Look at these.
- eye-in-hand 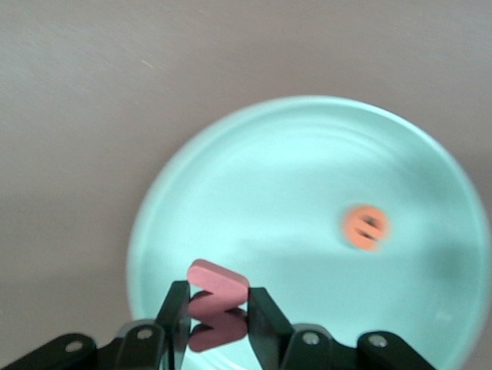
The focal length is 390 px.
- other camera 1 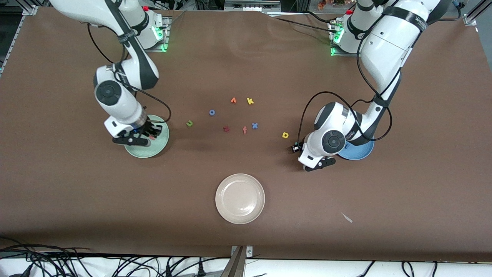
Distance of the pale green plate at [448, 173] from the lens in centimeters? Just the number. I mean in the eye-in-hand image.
21.0
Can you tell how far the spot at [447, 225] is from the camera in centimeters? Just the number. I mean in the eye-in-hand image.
22.3
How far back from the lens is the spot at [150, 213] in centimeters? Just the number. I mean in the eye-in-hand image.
20.6
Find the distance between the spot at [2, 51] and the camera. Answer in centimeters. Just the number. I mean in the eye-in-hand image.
21.6
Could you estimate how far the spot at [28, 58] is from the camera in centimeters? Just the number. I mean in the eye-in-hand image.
21.7
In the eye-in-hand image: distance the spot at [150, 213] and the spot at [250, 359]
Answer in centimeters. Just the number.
11.4
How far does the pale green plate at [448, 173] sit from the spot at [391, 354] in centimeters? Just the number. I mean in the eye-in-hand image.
14.0
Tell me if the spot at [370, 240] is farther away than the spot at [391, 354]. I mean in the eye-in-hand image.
Yes
